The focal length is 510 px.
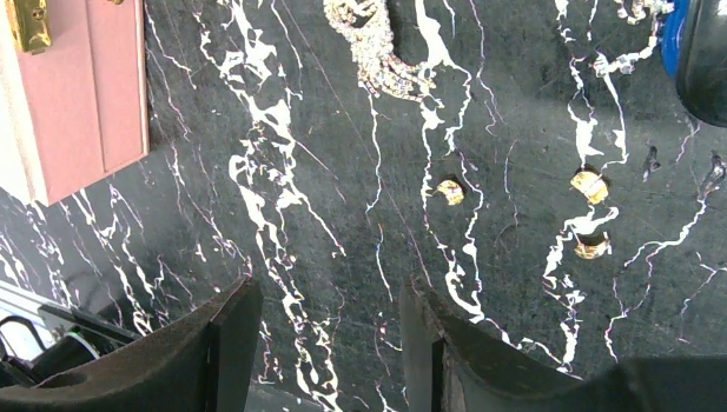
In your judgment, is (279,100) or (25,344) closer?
(279,100)

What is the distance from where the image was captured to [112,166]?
323 mm

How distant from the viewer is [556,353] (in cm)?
26.1

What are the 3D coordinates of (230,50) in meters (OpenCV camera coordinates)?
(-0.071, -0.083, 0.273)

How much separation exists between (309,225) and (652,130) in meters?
0.185

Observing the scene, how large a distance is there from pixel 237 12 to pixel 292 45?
1.39 inches

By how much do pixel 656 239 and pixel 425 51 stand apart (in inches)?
4.82

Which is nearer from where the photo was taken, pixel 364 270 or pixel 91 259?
pixel 364 270

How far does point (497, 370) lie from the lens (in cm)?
7.6

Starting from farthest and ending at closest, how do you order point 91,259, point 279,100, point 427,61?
1. point 91,259
2. point 279,100
3. point 427,61

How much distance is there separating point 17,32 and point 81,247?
0.304 meters

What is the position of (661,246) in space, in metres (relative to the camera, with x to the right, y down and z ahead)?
(0.121, 0.017, 0.209)

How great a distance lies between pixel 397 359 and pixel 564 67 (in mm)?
207

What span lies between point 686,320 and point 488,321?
0.091m

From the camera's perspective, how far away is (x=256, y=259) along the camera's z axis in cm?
34.9

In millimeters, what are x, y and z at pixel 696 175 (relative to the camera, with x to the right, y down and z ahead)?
(123, -11, 190)

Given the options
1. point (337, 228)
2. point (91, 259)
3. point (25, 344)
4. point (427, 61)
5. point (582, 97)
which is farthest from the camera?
point (25, 344)

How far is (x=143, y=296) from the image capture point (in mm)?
465

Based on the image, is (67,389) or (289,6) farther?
(289,6)

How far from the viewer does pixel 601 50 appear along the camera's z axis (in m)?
0.187

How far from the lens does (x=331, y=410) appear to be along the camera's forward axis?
0.396 meters

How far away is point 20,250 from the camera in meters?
0.563

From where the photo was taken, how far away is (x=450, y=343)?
9.0 centimetres
